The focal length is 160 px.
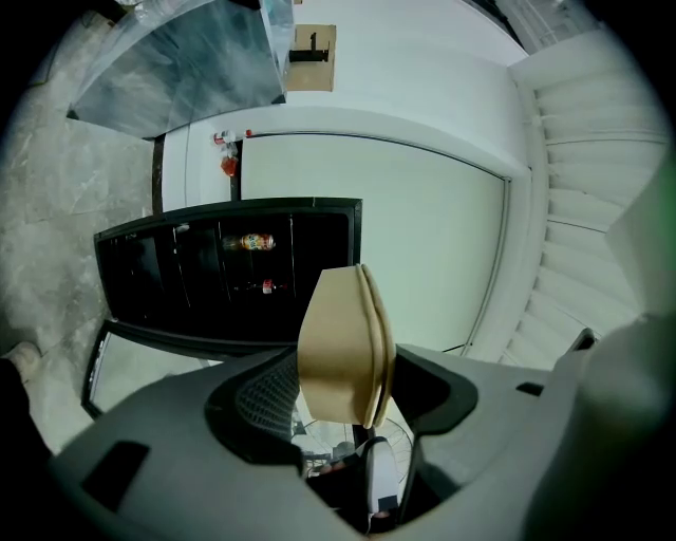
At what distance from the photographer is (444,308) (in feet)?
4.19

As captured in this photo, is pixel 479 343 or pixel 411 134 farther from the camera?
pixel 479 343

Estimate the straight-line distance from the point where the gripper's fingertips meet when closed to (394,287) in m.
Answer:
1.10

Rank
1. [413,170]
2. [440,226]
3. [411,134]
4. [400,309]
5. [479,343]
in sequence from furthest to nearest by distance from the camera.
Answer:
[479,343], [400,309], [440,226], [413,170], [411,134]

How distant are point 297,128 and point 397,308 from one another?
138.7cm

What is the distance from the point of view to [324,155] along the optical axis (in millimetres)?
803

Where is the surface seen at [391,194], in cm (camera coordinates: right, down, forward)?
(32.5, -47.1, 92.9)

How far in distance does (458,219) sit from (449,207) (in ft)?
0.45

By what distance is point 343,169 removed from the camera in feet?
2.77

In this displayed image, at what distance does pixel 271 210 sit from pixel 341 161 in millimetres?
728

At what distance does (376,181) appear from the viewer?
0.89m

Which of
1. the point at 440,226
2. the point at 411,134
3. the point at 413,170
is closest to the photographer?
the point at 411,134

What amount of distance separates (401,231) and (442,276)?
0.54 metres

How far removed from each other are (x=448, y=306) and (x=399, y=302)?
1.802 feet

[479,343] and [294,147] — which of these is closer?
[294,147]

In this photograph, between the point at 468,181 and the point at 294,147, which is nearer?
the point at 294,147

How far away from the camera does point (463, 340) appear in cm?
149.7

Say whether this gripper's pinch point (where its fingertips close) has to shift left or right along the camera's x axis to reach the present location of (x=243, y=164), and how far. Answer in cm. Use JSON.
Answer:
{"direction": "left", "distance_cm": 56.7}

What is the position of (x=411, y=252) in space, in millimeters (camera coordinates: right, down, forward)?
(505, -123, 1067)

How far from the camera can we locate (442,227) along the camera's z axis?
104.3cm

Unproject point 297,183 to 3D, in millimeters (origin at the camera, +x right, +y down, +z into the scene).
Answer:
(-244, -494, 834)

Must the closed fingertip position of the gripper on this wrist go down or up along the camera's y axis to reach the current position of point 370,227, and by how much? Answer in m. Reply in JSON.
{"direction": "up", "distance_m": 0.317}

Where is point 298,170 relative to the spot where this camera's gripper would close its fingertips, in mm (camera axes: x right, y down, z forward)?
(-245, -618, 701)

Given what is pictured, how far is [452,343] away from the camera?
1.48 m

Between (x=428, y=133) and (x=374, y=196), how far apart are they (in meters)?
0.51

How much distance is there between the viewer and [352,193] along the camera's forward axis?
35.36 inches

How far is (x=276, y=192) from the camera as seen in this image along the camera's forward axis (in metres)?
0.83
